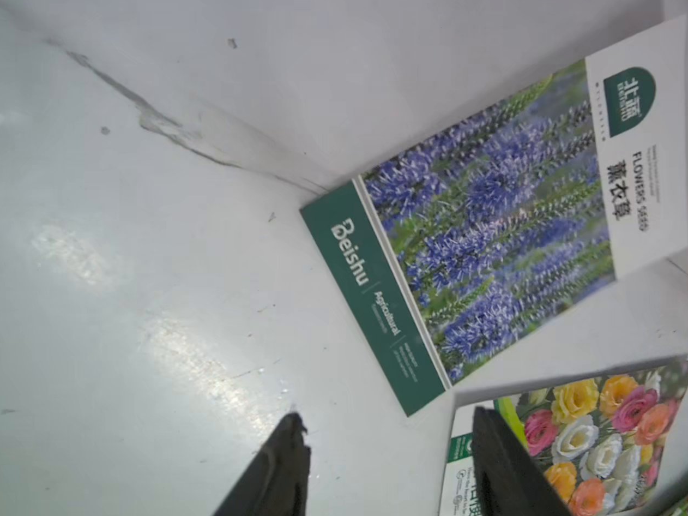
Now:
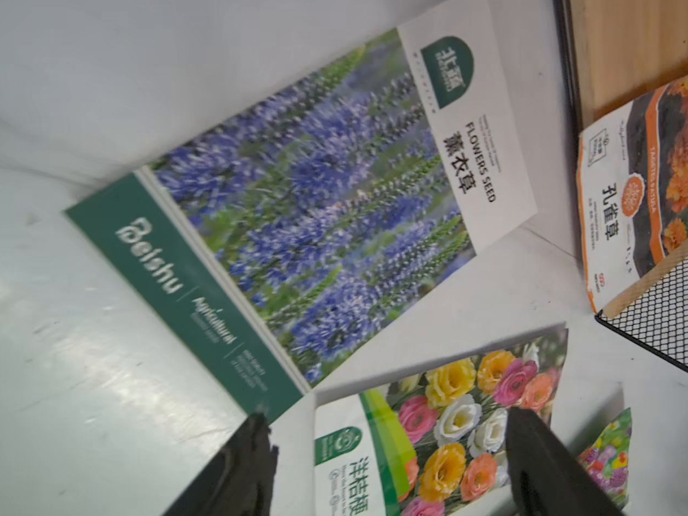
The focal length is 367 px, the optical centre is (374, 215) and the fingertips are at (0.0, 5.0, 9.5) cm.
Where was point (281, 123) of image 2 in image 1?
[467, 144]
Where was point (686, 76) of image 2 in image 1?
out of view
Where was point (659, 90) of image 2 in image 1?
out of view
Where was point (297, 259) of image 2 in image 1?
[459, 267]
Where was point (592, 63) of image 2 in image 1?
out of view
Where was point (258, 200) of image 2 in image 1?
[438, 211]
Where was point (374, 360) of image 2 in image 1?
[508, 369]
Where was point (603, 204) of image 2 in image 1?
out of view
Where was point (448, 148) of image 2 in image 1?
[610, 175]
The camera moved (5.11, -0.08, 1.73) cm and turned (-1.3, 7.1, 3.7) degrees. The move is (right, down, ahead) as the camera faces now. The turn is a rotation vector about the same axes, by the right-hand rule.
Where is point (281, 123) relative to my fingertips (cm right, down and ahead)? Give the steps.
Match in image 1: (467, 144)
Lens distortion: small
Corrected for the turn = (467, 144) rotated by (1.3, -7.1, -3.7) degrees = (415, 133)
Shift in x = 415 − 281 = 134 px
Pixels from centre = 415 − 374 = 41 px
Depth = (focal length × move right − pixels from centre × move ahead) ÷ shift = (367 × 5.11 − 41 × 1.73) ÷ 134 = (1875.37 − 70.93) ÷ 134 = 1804.44 ÷ 134 = 13.5 cm
Right of the camera ≈ -3.4 cm
Down from the camera ≈ -3.2 cm
Offset = (right, down, depth) − fingertips = (-3.4, -3.2, 13.5) − (0.0, 5.0, 9.5) = (-3.4, -8.2, 4.0) cm
Between the fingers? no
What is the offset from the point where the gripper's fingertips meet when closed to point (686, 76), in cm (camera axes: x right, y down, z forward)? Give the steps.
Match in image 1: out of view, so can't triangulate
Depth by eye ≈ 21.7 cm
Right of the camera ≈ 18.5 cm
Down from the camera ≈ -7.7 cm
Offset = (right, down, depth) − fingertips = (18.5, -7.7, 21.7) − (0.0, 5.0, 9.5) = (18.5, -12.7, 12.2) cm
Between the fingers? no
